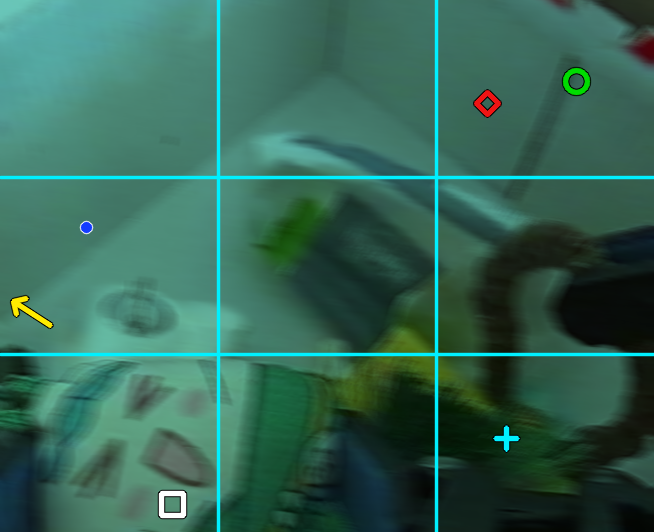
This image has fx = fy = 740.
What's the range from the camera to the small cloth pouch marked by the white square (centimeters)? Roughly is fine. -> approximately 12cm
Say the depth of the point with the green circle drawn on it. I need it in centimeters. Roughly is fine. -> approximately 24cm
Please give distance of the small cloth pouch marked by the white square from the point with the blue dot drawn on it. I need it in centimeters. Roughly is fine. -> approximately 16cm
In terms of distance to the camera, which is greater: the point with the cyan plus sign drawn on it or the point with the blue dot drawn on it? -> the point with the blue dot drawn on it
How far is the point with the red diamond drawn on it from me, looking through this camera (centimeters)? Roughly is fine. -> approximately 28cm
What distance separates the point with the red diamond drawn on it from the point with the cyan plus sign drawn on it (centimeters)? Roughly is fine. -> approximately 14cm
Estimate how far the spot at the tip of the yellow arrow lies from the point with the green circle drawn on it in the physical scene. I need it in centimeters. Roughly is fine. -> approximately 21cm
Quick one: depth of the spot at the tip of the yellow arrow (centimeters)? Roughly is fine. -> approximately 24cm
